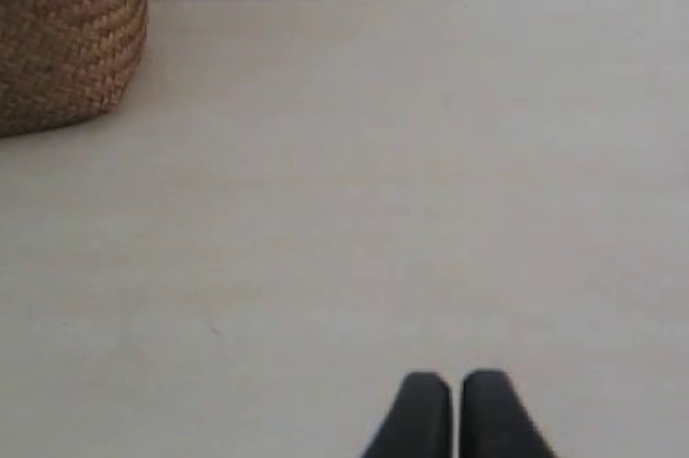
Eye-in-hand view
Taken left-right from the claw, the wicker basket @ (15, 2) is located 22 centimetres to the left.
Ignoring sideways offset, the wicker basket is ahead of the fingertips along the tool axis by 36 centimetres.
